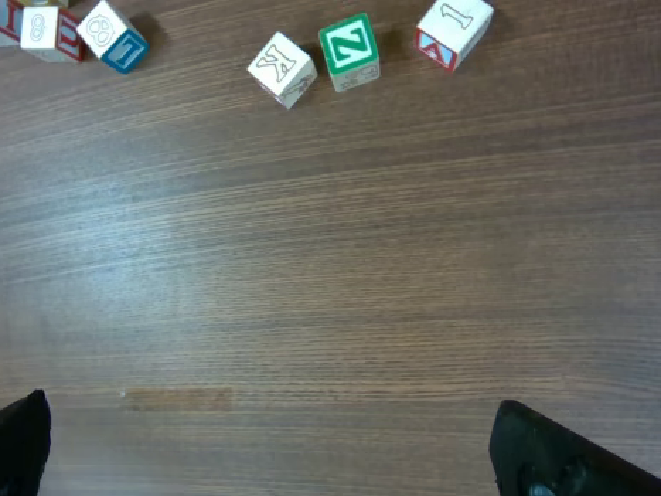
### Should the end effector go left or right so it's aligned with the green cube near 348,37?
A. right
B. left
A. right

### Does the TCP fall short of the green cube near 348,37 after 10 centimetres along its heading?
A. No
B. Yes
B. Yes

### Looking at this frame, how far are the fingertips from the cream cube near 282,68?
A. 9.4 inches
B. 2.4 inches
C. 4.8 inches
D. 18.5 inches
A. 9.4 inches

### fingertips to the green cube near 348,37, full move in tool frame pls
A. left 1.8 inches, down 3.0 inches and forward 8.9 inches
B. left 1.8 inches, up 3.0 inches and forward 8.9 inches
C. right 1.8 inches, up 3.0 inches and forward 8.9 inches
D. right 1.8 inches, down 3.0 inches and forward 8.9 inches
C. right 1.8 inches, up 3.0 inches and forward 8.9 inches

